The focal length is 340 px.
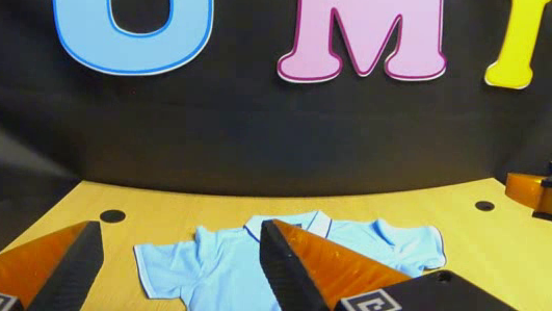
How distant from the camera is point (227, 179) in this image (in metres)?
0.727

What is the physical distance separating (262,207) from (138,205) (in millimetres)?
270

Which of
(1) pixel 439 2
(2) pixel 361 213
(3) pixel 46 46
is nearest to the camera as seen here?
(3) pixel 46 46

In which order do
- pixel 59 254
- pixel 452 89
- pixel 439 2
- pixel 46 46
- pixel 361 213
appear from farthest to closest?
1. pixel 361 213
2. pixel 452 89
3. pixel 439 2
4. pixel 46 46
5. pixel 59 254

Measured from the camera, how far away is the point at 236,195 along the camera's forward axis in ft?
2.503

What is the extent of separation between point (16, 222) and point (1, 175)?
0.161 metres

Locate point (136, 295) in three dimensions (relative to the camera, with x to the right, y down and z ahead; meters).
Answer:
(-0.188, 0.257, 0.444)

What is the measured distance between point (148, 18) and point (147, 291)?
50.0 centimetres

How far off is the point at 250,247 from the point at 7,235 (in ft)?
2.038

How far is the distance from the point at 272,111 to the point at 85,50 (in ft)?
1.176

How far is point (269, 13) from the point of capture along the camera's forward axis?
502 millimetres

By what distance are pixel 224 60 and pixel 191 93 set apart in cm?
8.8

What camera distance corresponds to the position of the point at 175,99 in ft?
1.875

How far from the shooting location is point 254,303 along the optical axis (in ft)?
1.522

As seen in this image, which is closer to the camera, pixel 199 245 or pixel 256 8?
pixel 256 8

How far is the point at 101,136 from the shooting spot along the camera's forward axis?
621mm

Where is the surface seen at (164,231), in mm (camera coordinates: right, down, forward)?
(-205, 177, 625)

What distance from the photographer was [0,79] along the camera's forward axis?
1.617 ft

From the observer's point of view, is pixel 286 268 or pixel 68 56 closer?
pixel 286 268

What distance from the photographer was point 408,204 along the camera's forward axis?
0.752 metres

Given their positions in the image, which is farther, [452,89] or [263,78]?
[452,89]

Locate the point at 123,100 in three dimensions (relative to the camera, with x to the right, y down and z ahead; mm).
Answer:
(-278, -108, 563)

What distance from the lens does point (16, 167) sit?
0.611m
